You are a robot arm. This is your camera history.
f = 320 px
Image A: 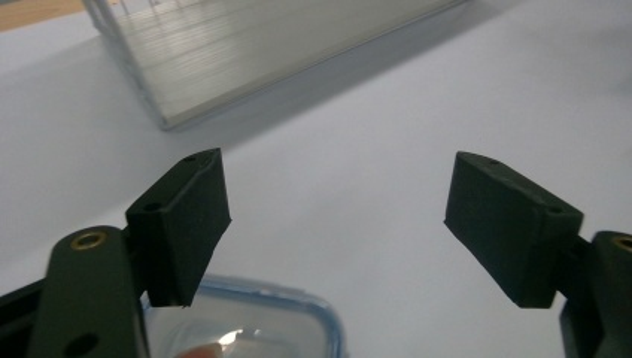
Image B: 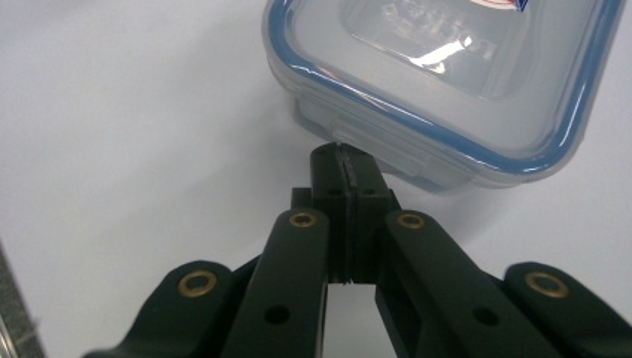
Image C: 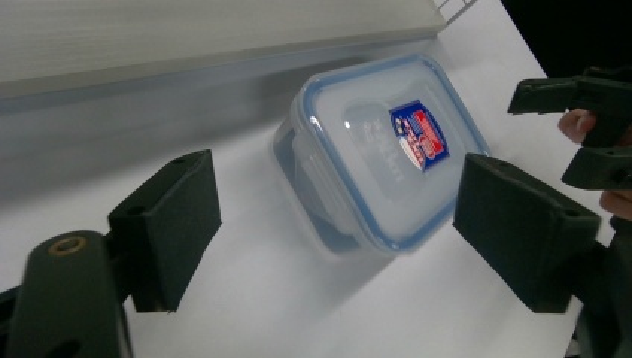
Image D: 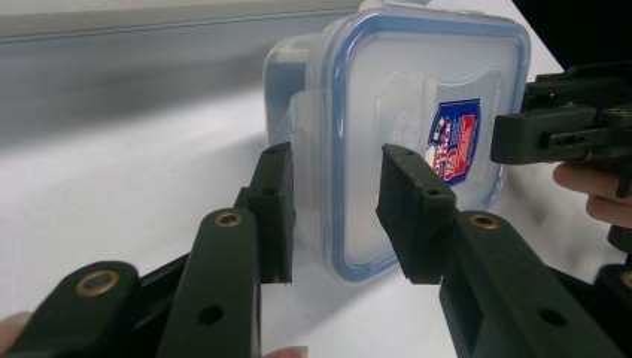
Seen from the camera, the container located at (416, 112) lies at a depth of 4.7 inches.
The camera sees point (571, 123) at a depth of 5.7 inches.
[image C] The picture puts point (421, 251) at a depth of 8.5 inches.
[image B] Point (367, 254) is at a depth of 3.3 inches.
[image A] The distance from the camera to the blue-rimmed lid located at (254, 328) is 7.1 inches.
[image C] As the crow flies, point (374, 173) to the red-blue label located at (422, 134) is 1.8 inches.
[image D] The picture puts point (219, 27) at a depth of 7.0 inches.
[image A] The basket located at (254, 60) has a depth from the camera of 11.3 inches.
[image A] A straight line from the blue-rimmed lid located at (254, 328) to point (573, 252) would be 6.2 inches long.
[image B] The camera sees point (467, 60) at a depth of 5.3 inches.
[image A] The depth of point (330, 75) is 11.9 inches.
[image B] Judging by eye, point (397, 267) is 2.7 inches from the camera.
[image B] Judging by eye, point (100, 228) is 4.9 inches from the camera.
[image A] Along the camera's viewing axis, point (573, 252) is 2.9 inches out.
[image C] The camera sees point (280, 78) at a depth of 8.0 inches.
